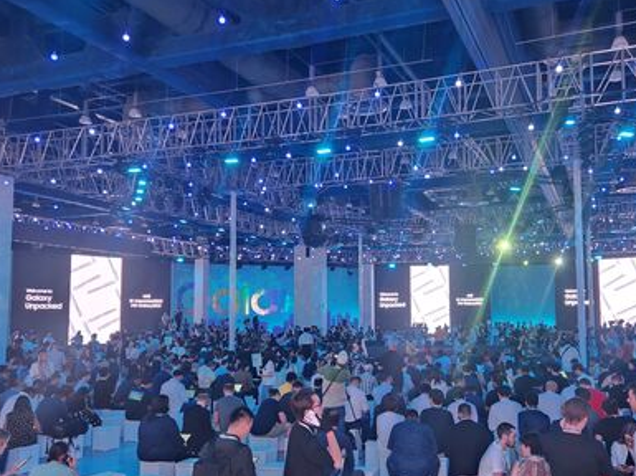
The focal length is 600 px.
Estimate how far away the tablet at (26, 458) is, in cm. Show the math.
Edges: (8, 454), (41, 454)
Actual span ≈ 35.3 cm
Span in the image = 41 − 8 = 33 px
Depth = focal length × actual span / span in the image = 600 × 35.3 / 33 = 641.8 cm
